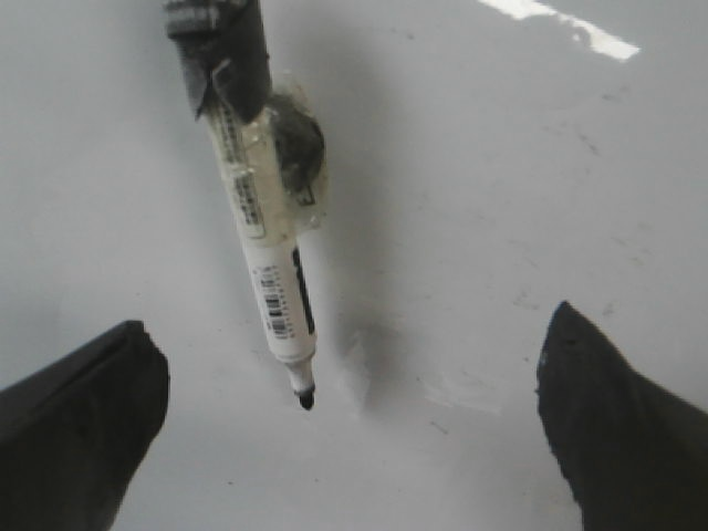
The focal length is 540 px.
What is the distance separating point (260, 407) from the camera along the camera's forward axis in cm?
19.7

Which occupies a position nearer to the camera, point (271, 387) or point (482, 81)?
point (482, 81)

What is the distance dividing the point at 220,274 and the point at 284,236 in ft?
0.135

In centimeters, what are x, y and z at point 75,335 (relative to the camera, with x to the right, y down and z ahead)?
(-9.7, 3.3, 18.9)

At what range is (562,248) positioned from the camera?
0.538 ft

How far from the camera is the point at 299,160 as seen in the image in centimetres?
14.5

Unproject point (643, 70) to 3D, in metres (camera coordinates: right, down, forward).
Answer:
(0.076, -0.045, 0.144)

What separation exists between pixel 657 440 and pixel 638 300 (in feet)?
0.340

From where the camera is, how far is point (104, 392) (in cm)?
9.0

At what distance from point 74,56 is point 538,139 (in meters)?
0.131

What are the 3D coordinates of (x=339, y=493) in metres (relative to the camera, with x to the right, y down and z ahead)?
(-0.006, 0.097, 0.210)

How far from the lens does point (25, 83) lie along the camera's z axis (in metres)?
0.155

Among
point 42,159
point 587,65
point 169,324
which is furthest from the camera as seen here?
point 169,324

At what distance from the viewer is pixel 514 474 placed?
7.85 inches

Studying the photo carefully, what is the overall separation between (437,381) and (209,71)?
12.3 centimetres

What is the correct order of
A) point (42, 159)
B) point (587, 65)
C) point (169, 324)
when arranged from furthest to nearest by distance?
point (169, 324)
point (42, 159)
point (587, 65)

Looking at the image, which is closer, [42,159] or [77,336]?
[42,159]

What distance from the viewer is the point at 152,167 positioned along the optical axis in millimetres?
163

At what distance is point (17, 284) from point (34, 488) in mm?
130

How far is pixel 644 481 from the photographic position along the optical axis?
0.257ft

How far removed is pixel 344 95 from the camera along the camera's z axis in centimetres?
15.1

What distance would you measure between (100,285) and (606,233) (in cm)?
16.1
